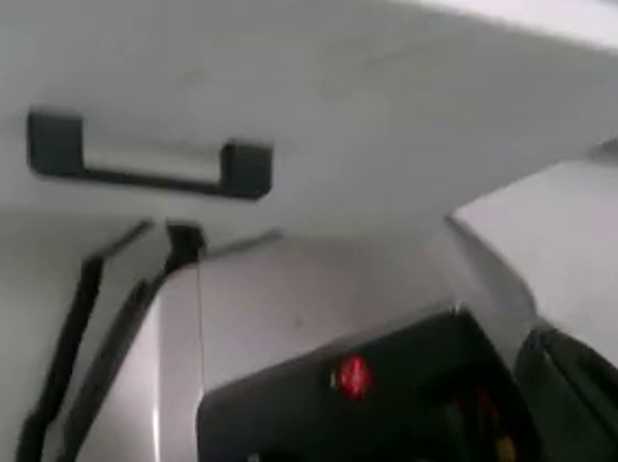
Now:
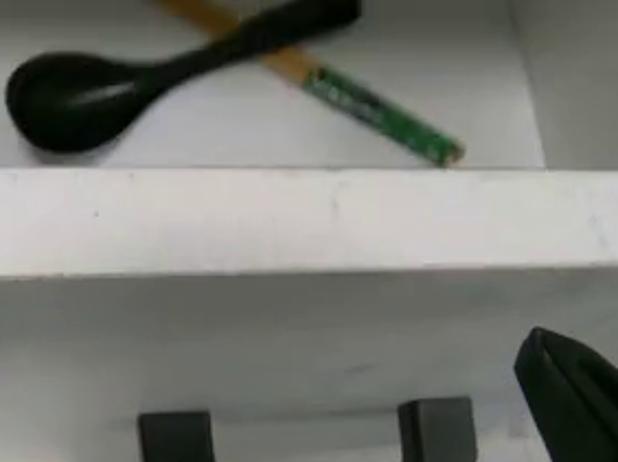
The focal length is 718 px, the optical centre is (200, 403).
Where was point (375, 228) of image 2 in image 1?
out of view
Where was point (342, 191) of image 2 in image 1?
out of view
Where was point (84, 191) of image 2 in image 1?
out of view
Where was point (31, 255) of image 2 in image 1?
out of view
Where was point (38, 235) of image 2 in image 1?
out of view
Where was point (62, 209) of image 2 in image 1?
out of view
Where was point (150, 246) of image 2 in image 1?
out of view
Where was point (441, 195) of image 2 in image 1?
out of view
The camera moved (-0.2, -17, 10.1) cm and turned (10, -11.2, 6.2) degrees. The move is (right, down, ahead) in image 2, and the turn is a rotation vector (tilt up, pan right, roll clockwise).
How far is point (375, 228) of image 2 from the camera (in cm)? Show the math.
Same point in image 1: out of view, so can't triangulate
Depth ≈ 11.4 cm
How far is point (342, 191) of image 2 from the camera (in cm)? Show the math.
Same point in image 1: out of view, so can't triangulate
Depth ≈ 11.5 cm
